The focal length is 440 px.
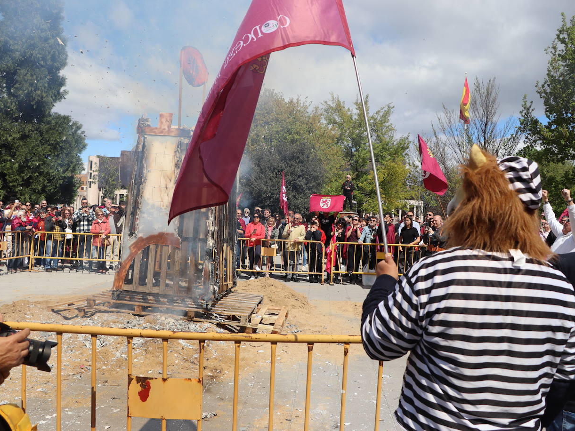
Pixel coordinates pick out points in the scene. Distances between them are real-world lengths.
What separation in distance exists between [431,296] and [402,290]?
109 mm

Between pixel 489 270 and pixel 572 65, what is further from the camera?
pixel 572 65

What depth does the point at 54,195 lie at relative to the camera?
97.0 feet

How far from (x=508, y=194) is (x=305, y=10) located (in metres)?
1.98

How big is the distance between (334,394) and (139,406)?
2.64 metres

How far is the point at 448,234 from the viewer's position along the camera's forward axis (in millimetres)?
1690

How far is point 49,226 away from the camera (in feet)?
43.2

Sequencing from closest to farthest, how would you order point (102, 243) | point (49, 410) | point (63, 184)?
point (49, 410) → point (102, 243) → point (63, 184)

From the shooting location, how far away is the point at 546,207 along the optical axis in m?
5.14

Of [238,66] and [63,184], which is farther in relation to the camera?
[63,184]

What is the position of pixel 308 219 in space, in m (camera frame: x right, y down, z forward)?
(1.41, 0.27, 29.71)

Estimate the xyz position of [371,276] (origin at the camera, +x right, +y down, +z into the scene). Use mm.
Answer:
(2434, 1772, 12655)

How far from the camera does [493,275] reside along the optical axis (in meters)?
1.50

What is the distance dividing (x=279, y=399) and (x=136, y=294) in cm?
322

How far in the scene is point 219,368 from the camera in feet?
17.6

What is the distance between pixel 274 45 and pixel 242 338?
1.90 meters

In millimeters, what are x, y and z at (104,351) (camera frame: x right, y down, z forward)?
(-2296, 1713, 5536)

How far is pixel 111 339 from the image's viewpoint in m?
5.86

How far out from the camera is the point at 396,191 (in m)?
31.0

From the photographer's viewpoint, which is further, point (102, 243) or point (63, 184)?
point (63, 184)

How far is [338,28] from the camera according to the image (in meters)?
2.96

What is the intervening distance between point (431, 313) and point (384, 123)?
34.3 metres

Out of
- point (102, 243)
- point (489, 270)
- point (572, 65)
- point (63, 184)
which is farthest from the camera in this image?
point (63, 184)
